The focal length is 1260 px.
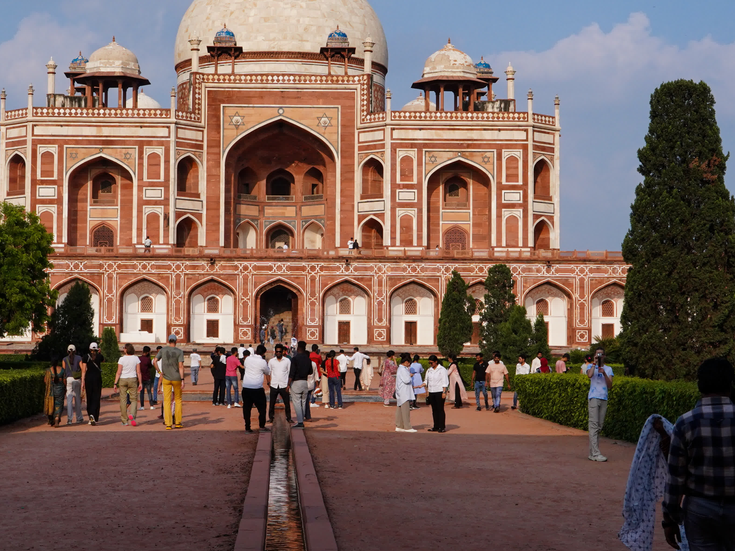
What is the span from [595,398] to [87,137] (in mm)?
37135

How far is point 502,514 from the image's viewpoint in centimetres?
980

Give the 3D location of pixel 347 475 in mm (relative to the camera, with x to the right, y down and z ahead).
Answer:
(-195, 1958, 12409)

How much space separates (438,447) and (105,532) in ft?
25.6

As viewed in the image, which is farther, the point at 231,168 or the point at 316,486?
the point at 231,168

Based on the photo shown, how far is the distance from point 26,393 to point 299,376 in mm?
4802

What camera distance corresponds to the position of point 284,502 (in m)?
11.3

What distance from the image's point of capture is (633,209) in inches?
715

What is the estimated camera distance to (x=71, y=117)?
48.6 meters

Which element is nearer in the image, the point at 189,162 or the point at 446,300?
the point at 446,300

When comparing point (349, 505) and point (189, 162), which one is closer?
point (349, 505)

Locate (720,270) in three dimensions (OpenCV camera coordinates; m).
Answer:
(4.85, -0.08, 17.55)

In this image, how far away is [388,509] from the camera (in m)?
9.95

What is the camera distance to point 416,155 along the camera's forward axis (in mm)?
49265

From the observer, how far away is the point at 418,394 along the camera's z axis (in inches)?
1110

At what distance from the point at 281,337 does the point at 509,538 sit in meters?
38.3

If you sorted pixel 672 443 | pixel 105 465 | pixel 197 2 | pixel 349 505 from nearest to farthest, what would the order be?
1. pixel 672 443
2. pixel 349 505
3. pixel 105 465
4. pixel 197 2

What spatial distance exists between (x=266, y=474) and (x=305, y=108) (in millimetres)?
39376

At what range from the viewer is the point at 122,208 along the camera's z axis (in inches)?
1930

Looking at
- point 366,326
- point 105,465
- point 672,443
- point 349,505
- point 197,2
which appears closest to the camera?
point 672,443

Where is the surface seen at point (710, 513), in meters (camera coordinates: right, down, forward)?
(1.43, 0.99, 5.35)

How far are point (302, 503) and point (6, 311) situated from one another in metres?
21.4

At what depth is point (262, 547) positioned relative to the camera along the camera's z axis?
7.68 meters
